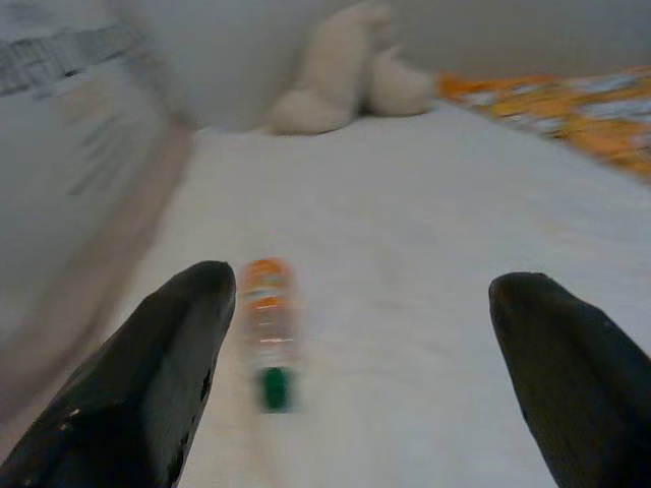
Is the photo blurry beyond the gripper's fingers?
Yes, it is blurry.
Which is at less depth: pixel 388,455 or the small bottle at 267,327?
Should be pixel 388,455.
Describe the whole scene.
Two dark gripper fingers come in from the lower left and lower right over a pale, white surface, with a small clear bottle with orange and green ends between them. At the back are a beige, soft-looking lumpy object and, to the right, an orange and white patterned item. A large whitish bag-like object with dark printing stands along the left side, and a plain grey wall is behind everything.
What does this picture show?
A gripper's two dark fingers reach over a white surface where a small bottle with a green end and an orange end lies, with a pale stuffed-looking object and an orange patterned item behind it.
